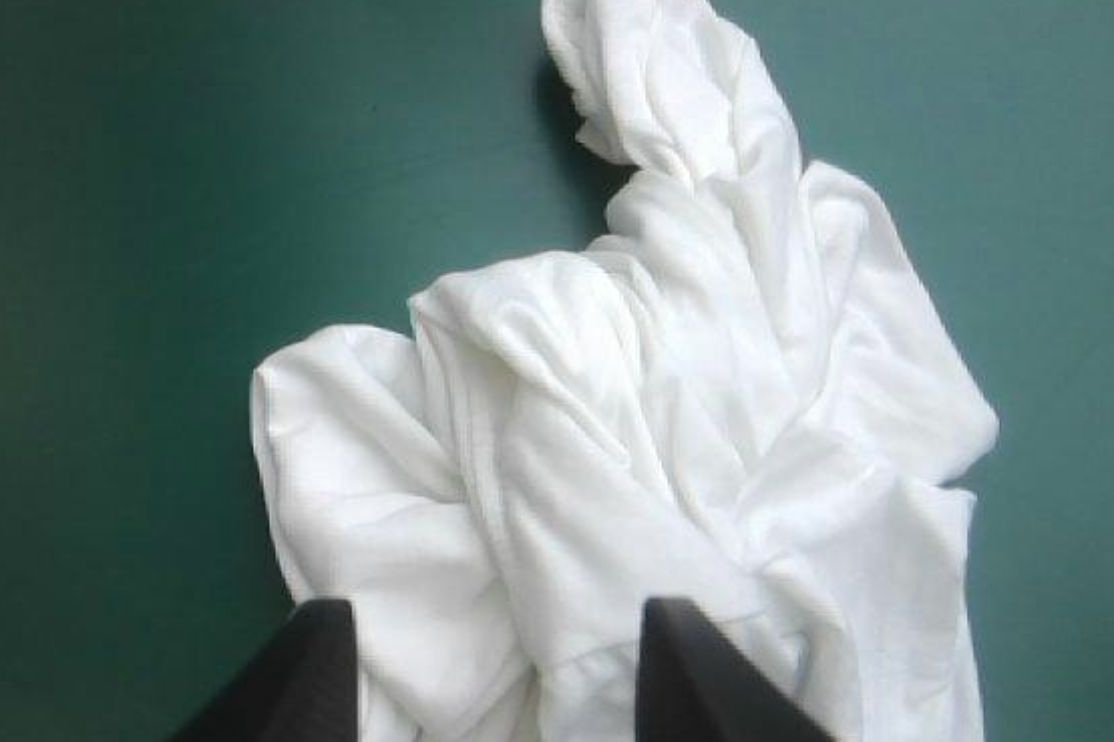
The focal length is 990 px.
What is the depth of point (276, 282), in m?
0.328
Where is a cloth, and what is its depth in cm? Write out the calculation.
Position in the image: (720, 407)
Opposite edges: (266, 486), (975, 387)
Apparent size = √((975 − 266)² + (486 − 387)²) = 716 px
Actual size ≈ 21.9 cm
Depth = focal length × actual size / apparent size = 990 × 21.9 / 716 = 30.3 cm
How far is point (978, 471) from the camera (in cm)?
30.7
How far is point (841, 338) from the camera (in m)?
0.318
